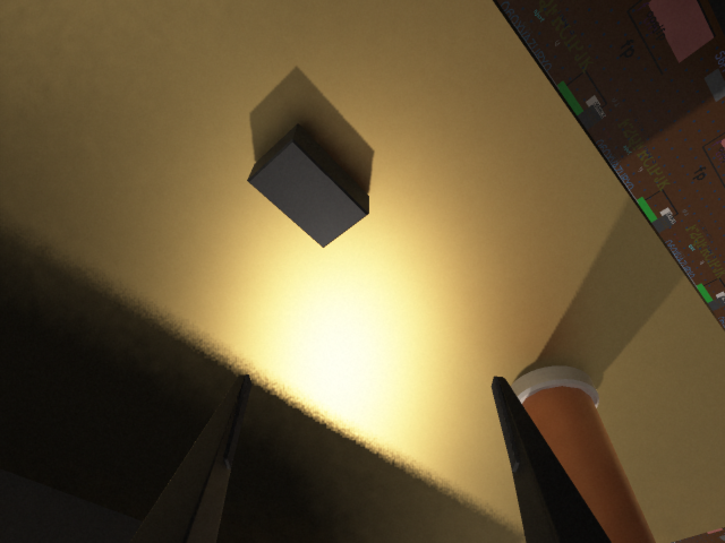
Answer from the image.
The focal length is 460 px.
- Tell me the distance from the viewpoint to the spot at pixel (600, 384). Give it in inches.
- approximately 19.2 inches
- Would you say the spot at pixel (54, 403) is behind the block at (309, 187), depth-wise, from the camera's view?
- yes
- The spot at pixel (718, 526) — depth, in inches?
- approximately 27.0 inches
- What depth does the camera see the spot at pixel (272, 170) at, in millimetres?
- approximately 310 millimetres
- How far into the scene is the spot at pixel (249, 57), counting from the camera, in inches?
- approximately 11.6 inches
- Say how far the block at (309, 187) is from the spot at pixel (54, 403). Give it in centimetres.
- approximately 42.3 centimetres
